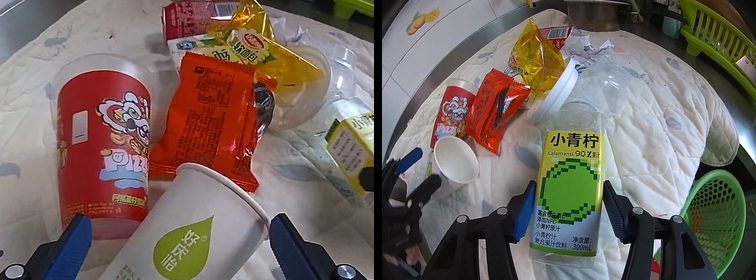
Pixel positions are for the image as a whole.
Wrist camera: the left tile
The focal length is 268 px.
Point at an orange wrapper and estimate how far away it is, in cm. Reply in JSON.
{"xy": [213, 113], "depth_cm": 19.6}
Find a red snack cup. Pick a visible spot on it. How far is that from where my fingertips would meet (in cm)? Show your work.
Where the fingertips would meet: pixel (180, 216), depth ≈ 13.1 cm
Red snack cup: pixel (101, 148), depth ≈ 15.4 cm
Forward = object depth - fingertip depth = 15.4 - 13.1 = 2.3 cm
Right of the fingertips ≈ -4.7 cm
Down from the fingertips ≈ -3.4 cm
Straight-line distance = √(forward² + right² + down²) = √(2.3² + (-4.7)² + (-3.4)²) = 6.2 cm
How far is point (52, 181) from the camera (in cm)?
21.4
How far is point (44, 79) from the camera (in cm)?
30.4
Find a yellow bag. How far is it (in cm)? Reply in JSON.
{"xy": [256, 40], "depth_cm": 20.7}
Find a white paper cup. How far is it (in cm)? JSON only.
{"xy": [183, 256], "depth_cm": 11.3}
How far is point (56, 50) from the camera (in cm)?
31.9
